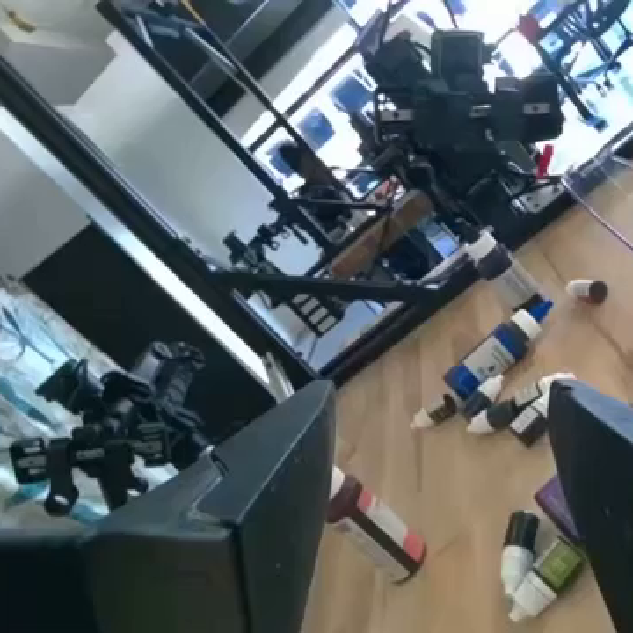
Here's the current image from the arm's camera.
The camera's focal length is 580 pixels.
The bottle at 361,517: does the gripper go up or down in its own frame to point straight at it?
It's down in the gripper's frame.

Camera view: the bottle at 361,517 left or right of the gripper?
Left.

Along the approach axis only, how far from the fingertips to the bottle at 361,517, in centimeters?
Looks like 20.9 centimeters.

